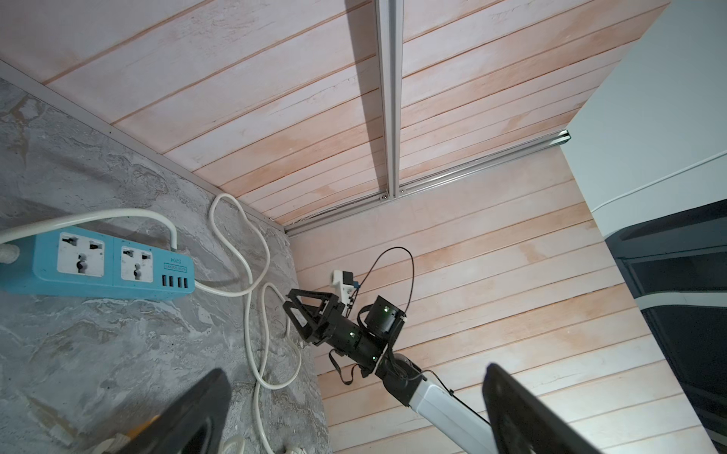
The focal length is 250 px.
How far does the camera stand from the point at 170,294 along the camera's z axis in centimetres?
30.7

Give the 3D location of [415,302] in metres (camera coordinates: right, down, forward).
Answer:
(0.180, 0.204, 0.784)

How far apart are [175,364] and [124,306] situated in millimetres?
90

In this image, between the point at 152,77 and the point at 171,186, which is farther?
the point at 171,186

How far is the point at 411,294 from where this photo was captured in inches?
31.08

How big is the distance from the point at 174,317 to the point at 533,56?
735mm

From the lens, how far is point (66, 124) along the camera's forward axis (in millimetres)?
269

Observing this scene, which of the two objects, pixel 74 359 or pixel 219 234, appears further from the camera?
pixel 219 234

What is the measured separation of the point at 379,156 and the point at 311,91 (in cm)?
27.6

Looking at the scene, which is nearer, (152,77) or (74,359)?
(74,359)

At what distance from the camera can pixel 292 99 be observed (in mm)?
409

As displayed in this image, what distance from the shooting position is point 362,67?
0.40m

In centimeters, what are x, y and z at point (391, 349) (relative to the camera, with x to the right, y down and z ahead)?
(6.2, 19.8, 45.8)

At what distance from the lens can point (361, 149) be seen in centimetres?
59.7

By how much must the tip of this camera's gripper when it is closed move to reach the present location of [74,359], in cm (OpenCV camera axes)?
(-24.6, 5.3, 12.5)

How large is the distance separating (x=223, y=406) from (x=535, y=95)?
0.79 metres

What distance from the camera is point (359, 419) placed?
2.427 feet

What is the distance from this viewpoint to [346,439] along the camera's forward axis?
0.73 meters

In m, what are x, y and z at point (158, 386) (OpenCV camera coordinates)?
(-0.221, 0.160, 0.283)

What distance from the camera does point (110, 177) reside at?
29.9 cm

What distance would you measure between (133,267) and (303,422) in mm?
484

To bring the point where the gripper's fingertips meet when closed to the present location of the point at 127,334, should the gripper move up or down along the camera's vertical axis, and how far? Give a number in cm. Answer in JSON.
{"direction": "down", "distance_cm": 5.0}

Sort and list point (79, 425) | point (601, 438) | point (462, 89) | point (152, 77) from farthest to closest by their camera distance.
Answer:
point (601, 438) → point (462, 89) → point (152, 77) → point (79, 425)

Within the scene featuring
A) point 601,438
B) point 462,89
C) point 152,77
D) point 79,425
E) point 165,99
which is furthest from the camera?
point 601,438

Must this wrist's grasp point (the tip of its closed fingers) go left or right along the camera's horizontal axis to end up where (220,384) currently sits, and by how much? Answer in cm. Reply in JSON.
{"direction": "left", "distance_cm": 4.7}

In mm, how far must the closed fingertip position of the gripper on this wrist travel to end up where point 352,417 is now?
792

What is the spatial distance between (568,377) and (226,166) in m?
0.99
